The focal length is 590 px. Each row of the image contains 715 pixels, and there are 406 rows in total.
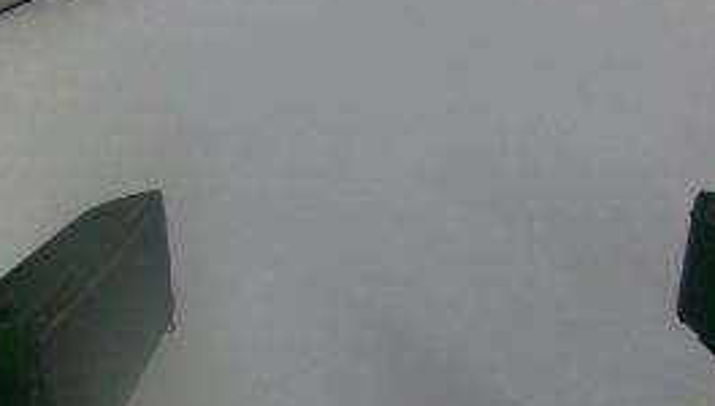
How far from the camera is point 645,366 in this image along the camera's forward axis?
6.17 inches

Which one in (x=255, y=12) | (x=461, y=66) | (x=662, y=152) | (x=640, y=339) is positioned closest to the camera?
(x=640, y=339)

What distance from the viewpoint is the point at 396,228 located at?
197mm

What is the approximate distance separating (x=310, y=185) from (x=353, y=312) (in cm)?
5.6

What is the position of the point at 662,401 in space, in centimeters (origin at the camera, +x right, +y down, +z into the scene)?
(7.8, 5.1, 15.0)

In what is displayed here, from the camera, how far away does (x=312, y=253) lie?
194mm

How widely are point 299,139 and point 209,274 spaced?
0.067m

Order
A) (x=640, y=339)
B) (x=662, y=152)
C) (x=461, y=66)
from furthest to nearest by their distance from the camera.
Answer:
1. (x=461, y=66)
2. (x=662, y=152)
3. (x=640, y=339)

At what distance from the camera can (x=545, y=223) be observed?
0.192m

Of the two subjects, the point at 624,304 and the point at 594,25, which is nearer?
the point at 624,304

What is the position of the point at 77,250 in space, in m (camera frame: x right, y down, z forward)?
(-0.035, 0.006, 0.075)

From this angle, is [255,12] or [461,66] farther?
[255,12]

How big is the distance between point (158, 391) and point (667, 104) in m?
0.204

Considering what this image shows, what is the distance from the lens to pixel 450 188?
206 millimetres

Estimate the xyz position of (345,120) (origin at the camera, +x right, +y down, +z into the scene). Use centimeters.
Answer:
(-0.5, -3.3, 23.6)

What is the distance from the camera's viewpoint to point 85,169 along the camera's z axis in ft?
0.771

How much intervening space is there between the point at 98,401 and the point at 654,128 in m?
0.207

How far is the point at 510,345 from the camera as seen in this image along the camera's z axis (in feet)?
0.542

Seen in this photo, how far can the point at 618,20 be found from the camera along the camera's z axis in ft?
0.858

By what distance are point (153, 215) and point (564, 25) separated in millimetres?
230

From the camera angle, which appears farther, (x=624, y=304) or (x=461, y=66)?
(x=461, y=66)

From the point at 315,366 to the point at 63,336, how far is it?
0.111 meters

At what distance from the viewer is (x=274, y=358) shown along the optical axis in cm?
17.1
